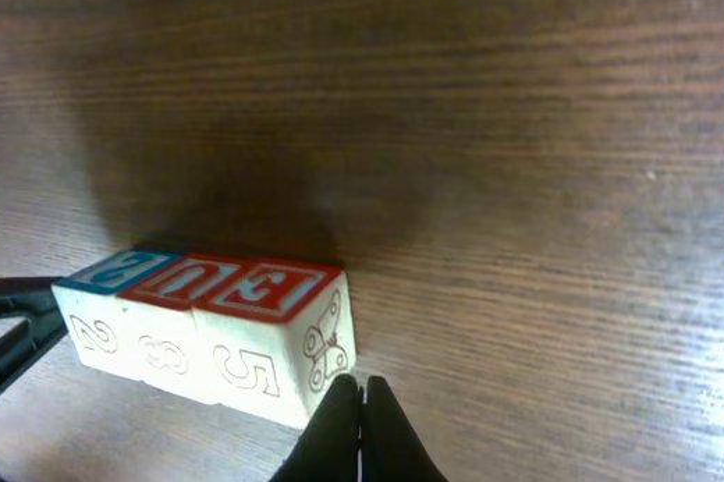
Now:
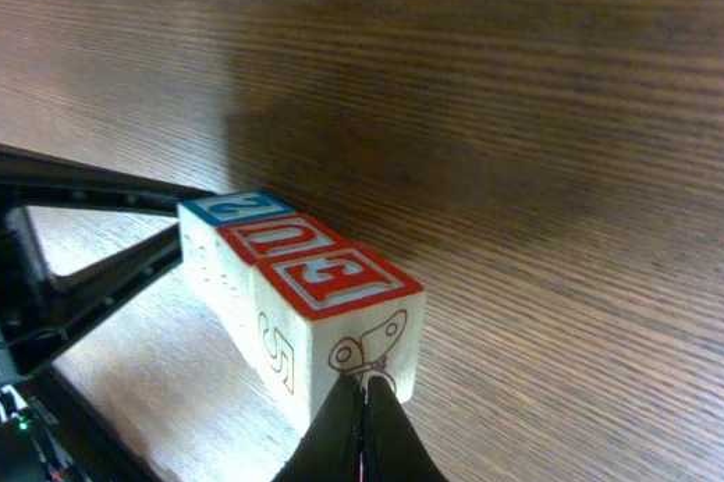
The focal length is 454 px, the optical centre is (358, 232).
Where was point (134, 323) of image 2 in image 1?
[43, 398]
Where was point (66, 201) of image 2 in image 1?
moved
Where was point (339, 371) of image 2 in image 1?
moved
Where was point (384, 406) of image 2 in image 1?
on the gripper
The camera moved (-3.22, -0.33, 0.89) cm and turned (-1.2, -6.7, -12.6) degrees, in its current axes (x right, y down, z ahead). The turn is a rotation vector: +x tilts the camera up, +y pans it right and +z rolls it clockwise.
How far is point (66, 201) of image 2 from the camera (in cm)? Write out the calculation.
Match in image 1: it moved, so can't triangulate
Depth ≈ 13.5 cm
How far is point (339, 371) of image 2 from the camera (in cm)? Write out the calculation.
Match in image 1: it moved, so can't triangulate
Depth ≈ 9.4 cm
